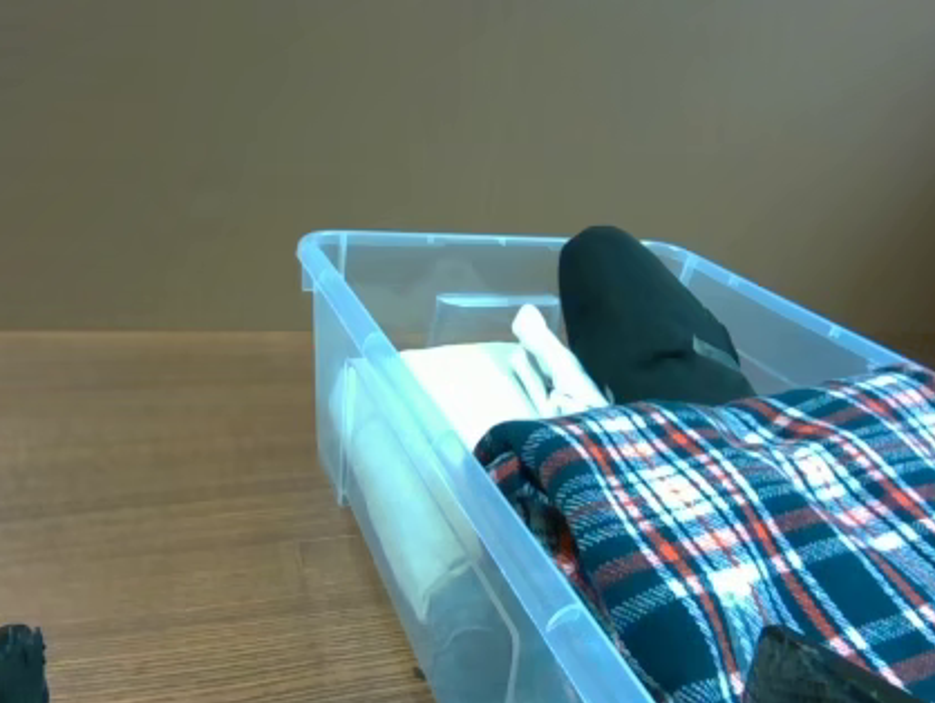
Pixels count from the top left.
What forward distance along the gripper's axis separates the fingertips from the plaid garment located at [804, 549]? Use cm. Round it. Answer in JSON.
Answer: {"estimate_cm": 11}
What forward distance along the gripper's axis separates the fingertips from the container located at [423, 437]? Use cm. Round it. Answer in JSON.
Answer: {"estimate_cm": 15}
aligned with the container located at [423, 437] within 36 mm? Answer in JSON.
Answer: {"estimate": false}
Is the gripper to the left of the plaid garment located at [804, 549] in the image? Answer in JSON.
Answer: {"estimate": true}
